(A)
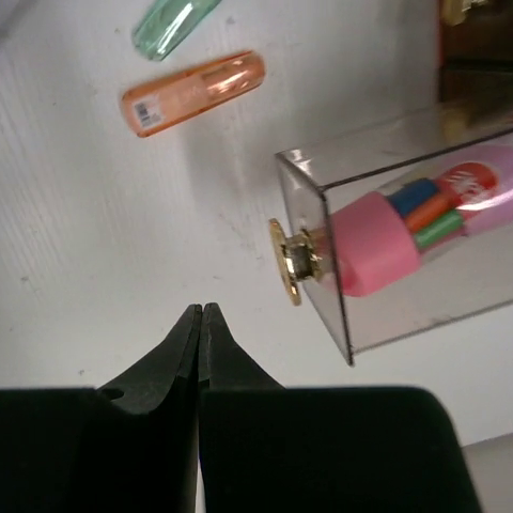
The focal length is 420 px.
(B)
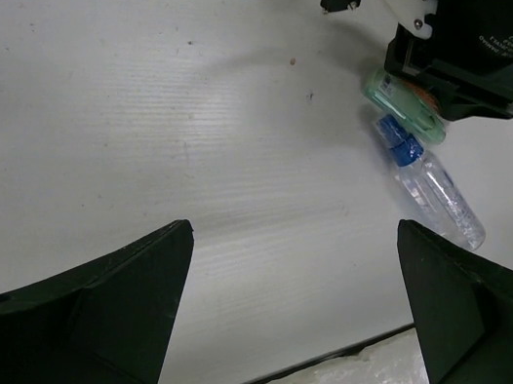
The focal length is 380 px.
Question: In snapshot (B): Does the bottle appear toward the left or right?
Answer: right

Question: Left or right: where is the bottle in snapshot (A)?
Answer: left

